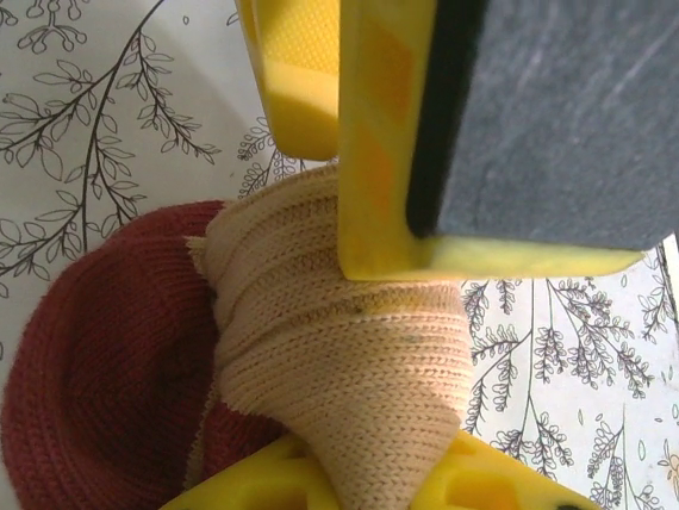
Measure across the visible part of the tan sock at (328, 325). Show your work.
Actual size ≈ 5.6 cm
Opposite edges: (240, 201), (430, 469)
Size in pixels = √((430 - 240)² + (469 - 201)²) = 329 px
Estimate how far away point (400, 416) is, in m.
0.07
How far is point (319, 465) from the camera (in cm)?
7.1
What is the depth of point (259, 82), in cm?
9.8
